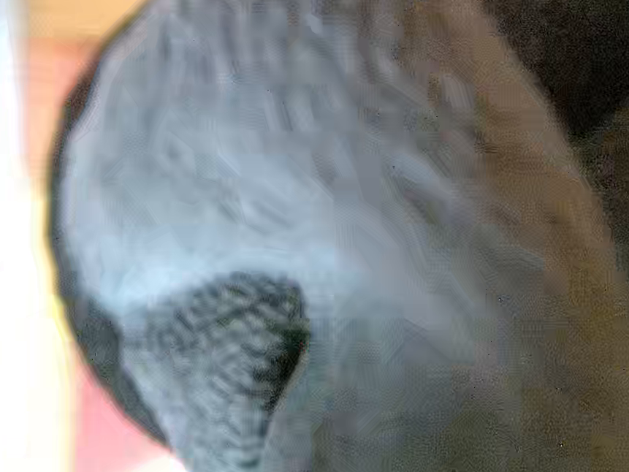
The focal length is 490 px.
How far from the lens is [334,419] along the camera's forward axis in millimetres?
52

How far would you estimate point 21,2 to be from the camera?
14.5 cm

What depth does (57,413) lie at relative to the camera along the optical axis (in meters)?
0.23

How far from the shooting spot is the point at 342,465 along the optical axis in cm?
5.1

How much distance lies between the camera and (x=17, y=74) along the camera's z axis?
0.513ft

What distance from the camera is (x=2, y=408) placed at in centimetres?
24.1
